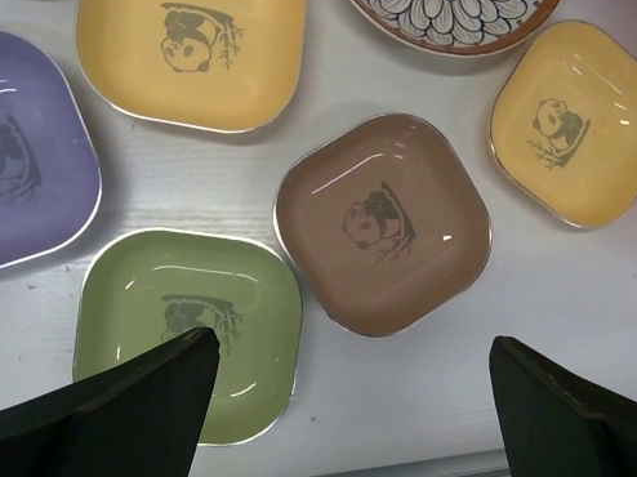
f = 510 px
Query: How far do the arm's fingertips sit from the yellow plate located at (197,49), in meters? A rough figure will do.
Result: I estimate 0.31 m.
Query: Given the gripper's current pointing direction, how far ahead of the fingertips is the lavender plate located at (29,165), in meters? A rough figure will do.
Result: Still 0.20 m.
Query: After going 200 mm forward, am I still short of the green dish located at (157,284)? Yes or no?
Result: no
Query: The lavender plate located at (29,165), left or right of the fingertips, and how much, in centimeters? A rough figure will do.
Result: About 23 cm left, I think.
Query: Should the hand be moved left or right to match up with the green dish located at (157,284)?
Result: left
